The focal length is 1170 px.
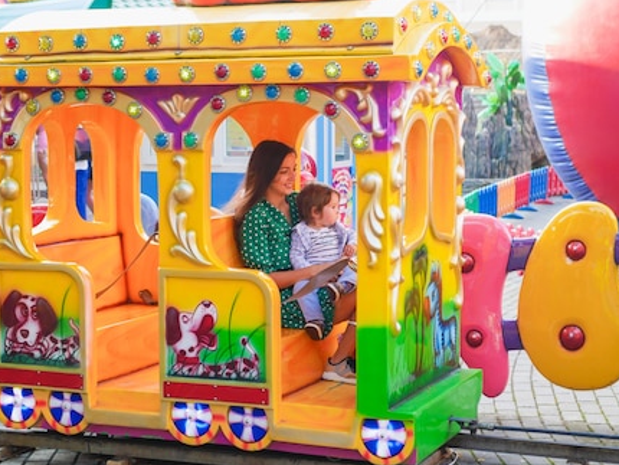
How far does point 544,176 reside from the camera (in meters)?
19.5

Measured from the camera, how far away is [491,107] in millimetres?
22677

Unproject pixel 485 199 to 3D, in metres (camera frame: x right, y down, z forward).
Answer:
(2.40, -0.45, 15.93)

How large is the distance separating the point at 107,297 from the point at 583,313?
2631mm

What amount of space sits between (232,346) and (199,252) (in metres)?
0.45

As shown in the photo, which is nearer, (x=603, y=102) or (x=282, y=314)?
(x=282, y=314)

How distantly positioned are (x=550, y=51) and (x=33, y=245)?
7.19m

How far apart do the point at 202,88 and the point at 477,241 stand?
1872mm

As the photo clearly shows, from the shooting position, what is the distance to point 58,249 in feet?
20.5

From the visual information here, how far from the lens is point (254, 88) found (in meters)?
5.20

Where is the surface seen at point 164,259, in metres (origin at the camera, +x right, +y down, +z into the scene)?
(-0.67, 0.13, 5.41)

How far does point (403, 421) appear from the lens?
5.13m

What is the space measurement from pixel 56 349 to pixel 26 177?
85 cm

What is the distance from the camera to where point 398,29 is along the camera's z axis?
500cm

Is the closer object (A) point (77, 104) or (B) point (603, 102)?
(A) point (77, 104)

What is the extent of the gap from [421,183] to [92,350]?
5.82 ft

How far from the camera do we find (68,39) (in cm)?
553

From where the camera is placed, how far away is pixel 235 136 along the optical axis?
580 inches

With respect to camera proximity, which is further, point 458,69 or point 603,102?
point 603,102

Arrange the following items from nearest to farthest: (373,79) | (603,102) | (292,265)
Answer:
(373,79), (292,265), (603,102)

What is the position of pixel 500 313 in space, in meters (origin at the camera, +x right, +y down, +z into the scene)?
(1.04, 0.44, 6.39)

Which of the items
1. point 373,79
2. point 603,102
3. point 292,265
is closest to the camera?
point 373,79

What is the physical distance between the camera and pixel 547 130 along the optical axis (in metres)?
11.9
